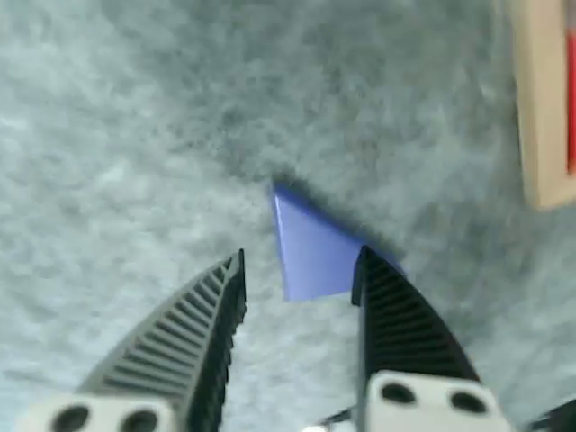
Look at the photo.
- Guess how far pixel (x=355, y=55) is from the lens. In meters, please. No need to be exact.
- Somewhere near 0.12 m.
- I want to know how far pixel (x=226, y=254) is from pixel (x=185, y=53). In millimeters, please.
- Straight line: 70 mm.
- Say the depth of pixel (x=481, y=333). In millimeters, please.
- I'd say 182 mm.
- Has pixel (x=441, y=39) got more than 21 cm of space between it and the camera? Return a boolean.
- False
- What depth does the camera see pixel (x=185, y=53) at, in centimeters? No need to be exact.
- 12 cm or so.
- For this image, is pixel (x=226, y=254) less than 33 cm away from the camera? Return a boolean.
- True
